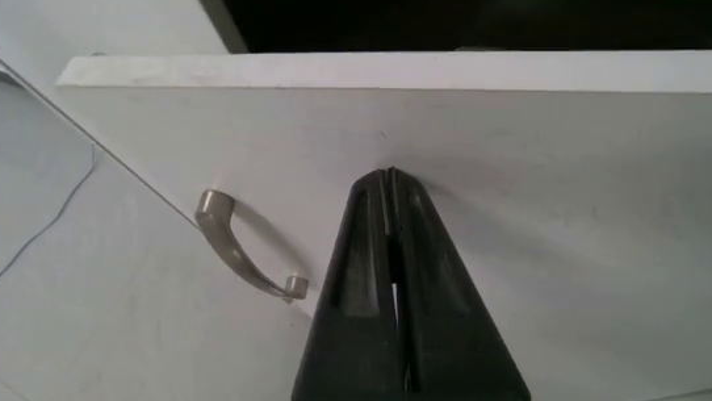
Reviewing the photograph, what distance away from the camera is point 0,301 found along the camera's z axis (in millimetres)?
1182

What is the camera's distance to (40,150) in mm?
1437

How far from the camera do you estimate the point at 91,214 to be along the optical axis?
1268mm

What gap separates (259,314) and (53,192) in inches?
34.12

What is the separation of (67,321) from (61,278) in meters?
0.15

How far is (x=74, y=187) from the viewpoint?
133.1 centimetres

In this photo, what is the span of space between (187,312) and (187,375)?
149mm

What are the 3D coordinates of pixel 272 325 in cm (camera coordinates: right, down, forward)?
(-19.1, 28.1, 96.4)

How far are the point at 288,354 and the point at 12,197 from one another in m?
1.12

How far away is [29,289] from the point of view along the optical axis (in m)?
1.18

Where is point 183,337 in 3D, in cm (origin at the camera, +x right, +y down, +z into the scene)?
(-41.0, 32.3, 100.5)

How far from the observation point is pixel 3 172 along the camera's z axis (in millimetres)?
1442

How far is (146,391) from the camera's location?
96.4cm

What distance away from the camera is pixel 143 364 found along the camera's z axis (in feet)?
3.26

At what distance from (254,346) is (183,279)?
281 mm

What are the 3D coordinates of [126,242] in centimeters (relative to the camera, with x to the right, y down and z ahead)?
(-64.4, 11.7, 119.4)

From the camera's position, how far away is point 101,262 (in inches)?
46.56

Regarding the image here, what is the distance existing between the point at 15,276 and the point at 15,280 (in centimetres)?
1.5
